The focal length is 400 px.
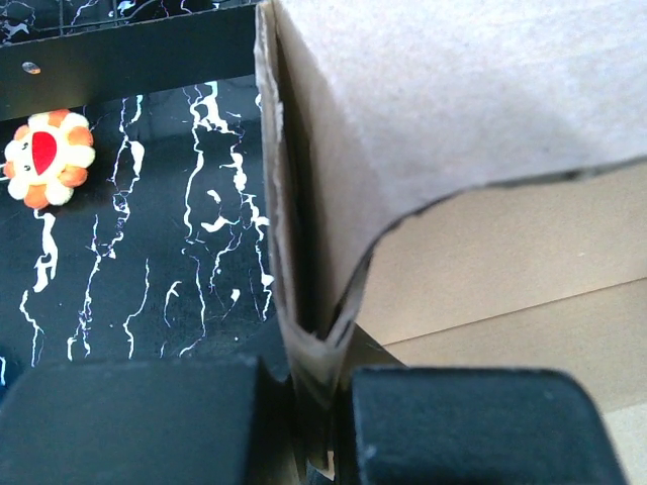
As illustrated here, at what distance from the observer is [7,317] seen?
23.4 centimetres

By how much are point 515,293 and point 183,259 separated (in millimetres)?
188

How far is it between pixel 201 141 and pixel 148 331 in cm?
13.0

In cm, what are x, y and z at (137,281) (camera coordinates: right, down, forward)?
(-11.4, 2.1, 24.0)

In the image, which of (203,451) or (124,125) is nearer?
(203,451)

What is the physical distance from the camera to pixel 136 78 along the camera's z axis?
0.784ft

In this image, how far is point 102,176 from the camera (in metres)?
0.263

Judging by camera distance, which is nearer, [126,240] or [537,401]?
[537,401]

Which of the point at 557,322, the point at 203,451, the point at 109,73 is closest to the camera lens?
the point at 203,451

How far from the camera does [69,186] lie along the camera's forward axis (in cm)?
24.6

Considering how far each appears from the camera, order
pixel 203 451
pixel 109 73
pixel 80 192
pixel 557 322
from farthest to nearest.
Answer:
pixel 80 192
pixel 109 73
pixel 557 322
pixel 203 451

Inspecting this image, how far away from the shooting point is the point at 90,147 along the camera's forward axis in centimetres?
25.1

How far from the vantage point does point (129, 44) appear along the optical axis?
216 mm

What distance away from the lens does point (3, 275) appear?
0.795 feet

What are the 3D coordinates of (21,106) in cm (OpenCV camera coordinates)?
(-18.8, -8.7, 24.2)

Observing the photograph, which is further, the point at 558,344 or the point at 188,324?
the point at 188,324

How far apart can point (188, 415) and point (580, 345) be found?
226 mm

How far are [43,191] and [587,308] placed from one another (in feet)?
1.060

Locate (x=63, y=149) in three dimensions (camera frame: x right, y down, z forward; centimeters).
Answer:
(-16.4, -6.1, 24.5)

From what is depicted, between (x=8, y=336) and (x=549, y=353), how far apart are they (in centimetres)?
30.5

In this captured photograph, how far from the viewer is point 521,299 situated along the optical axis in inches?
7.65

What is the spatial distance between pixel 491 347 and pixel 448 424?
190 millimetres

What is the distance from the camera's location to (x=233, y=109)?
0.910 ft
